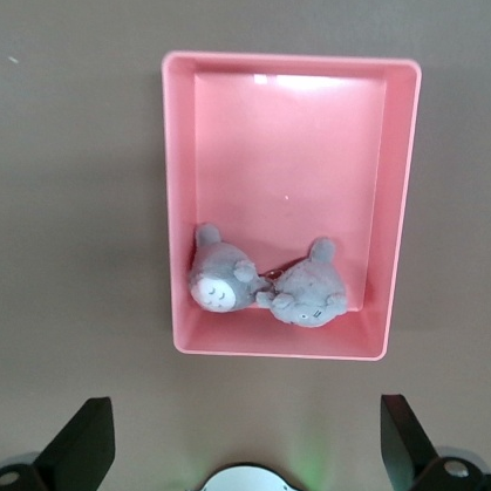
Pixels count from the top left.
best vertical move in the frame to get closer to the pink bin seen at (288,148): up
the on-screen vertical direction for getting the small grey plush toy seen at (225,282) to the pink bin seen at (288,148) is up
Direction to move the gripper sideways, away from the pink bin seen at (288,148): left.
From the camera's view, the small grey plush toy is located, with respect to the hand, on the left.
